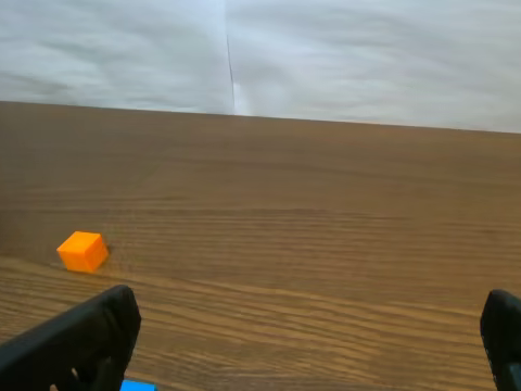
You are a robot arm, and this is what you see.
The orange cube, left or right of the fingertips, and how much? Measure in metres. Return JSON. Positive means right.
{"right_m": -0.206}
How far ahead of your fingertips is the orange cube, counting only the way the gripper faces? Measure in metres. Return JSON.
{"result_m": 0.180}
